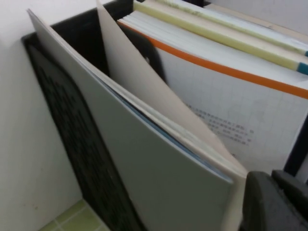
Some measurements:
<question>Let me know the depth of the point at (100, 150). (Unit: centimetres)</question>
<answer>30.2 cm</answer>
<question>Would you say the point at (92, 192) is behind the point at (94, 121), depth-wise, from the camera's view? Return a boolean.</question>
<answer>true</answer>
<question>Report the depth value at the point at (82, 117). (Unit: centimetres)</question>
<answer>29.2 cm</answer>
